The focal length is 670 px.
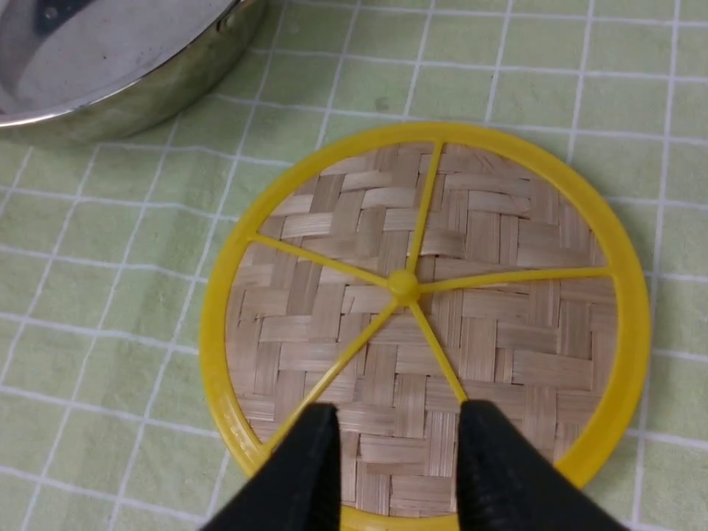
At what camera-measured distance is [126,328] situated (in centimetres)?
37.8

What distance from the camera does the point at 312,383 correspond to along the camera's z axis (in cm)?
31.6

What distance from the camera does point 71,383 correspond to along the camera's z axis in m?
0.37

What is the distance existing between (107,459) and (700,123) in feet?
1.18

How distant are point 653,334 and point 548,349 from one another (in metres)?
0.06

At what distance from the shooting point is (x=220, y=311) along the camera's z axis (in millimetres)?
352

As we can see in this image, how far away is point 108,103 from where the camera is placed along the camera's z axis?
36.5cm

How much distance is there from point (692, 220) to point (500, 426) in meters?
0.28

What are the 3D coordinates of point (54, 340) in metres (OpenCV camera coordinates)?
(-0.169, 0.042, 0.384)

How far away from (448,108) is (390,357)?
166 millimetres

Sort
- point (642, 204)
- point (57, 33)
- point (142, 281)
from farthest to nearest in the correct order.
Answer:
1. point (57, 33)
2. point (142, 281)
3. point (642, 204)

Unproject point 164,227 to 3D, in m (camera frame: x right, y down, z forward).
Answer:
(-0.112, -0.022, 0.400)

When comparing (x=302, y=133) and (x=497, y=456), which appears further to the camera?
(x=302, y=133)

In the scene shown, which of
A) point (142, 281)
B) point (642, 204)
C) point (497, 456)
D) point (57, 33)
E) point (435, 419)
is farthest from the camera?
point (57, 33)

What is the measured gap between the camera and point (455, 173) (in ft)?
1.15

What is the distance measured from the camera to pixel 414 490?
0.29m

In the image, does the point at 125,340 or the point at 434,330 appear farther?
the point at 125,340

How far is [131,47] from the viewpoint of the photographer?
0.47 m

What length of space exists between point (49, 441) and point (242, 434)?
0.11 metres

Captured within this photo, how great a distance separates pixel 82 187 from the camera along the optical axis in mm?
425

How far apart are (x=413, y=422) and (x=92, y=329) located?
19.7cm

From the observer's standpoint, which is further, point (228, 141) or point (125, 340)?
point (228, 141)

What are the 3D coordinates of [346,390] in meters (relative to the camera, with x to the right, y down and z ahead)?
(-0.004, 0.058, 0.309)
